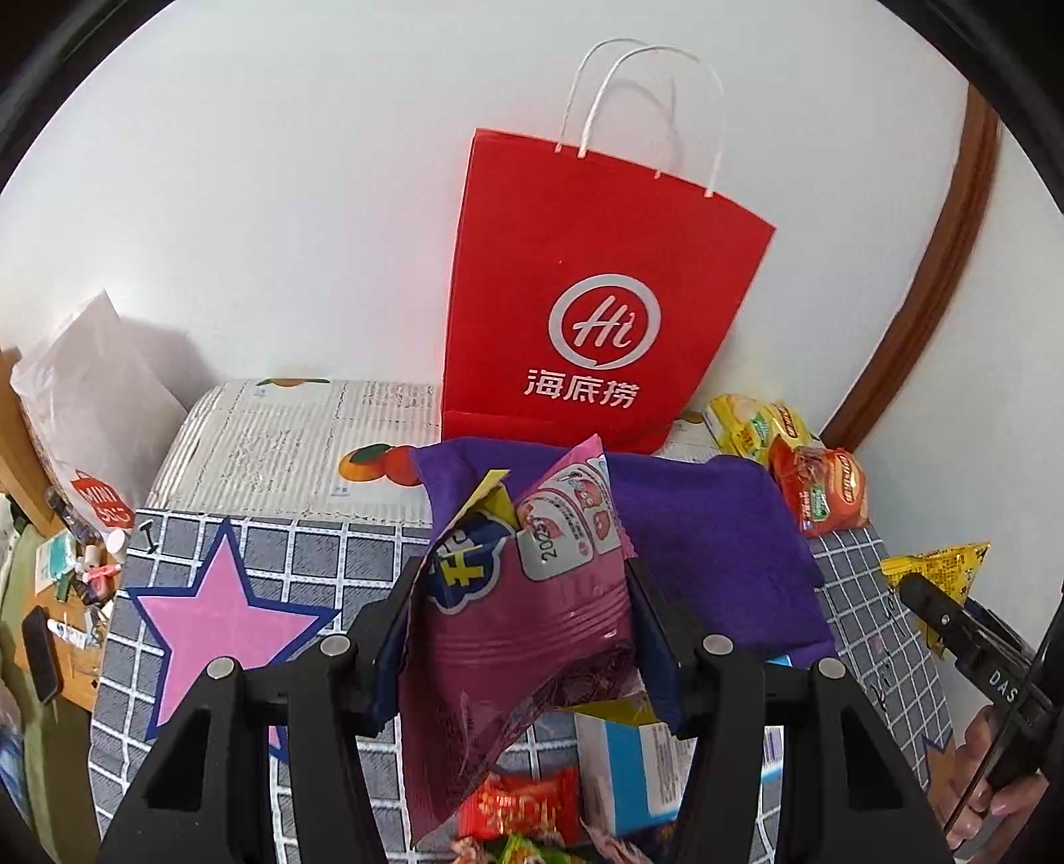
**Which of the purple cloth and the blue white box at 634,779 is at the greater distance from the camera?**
the purple cloth

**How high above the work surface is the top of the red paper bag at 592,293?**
26.4 cm

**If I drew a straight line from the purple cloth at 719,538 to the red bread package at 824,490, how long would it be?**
16.5 cm

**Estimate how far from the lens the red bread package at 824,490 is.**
38.1 cm

